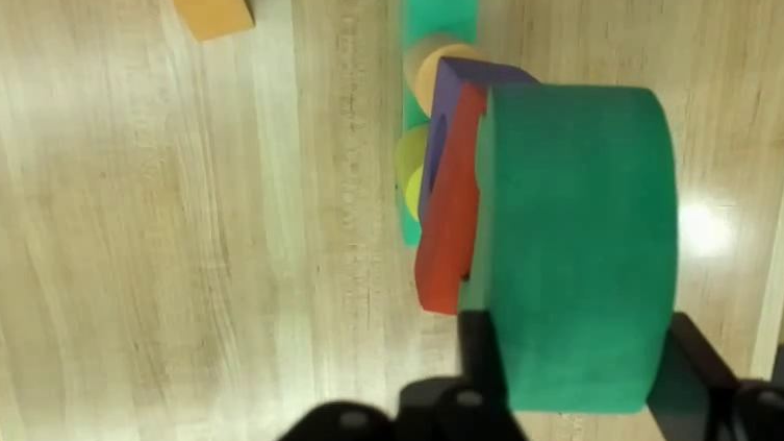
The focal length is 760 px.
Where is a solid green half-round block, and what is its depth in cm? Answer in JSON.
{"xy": [581, 228], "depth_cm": 15.7}
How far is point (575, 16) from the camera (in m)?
0.510
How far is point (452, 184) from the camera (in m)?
0.264
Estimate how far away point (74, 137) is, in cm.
49.7
